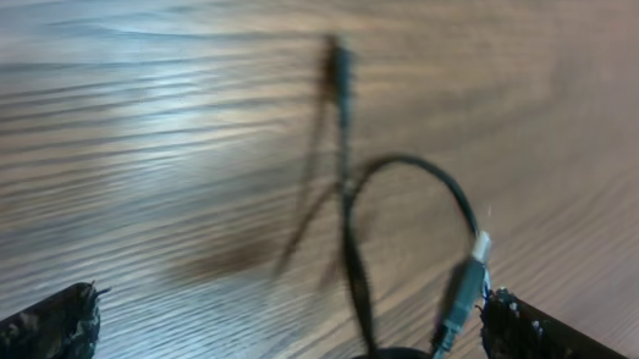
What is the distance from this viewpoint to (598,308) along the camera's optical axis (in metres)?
0.385

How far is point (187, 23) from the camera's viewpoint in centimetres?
16.7

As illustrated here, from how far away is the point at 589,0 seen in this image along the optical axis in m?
0.320

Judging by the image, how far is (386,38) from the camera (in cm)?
22.3

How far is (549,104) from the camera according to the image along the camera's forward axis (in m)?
0.309

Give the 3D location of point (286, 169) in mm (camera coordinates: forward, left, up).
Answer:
(201, 17, 5)

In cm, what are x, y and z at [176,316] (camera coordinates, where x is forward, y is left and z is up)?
(18.1, 6.6, -6.3)

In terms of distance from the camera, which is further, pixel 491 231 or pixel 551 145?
pixel 551 145

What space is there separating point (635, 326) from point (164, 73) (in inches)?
20.20

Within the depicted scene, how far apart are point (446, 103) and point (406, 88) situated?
35 mm

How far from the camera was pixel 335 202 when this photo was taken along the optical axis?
0.218 m

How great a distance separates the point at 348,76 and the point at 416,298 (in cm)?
14.7

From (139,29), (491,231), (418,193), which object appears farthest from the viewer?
(491,231)

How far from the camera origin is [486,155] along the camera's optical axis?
27.9 cm

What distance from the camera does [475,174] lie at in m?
0.275

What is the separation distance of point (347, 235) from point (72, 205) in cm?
13.7

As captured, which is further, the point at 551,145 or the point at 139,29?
the point at 551,145

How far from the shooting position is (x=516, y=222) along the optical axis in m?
0.305

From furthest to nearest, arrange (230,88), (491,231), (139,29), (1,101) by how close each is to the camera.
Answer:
(491,231), (230,88), (139,29), (1,101)

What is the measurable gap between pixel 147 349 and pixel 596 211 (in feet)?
1.236

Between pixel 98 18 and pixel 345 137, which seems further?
pixel 345 137

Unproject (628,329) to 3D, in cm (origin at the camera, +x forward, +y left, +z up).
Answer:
(42.2, -31.3, -15.2)

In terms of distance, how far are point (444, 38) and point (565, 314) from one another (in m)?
0.269
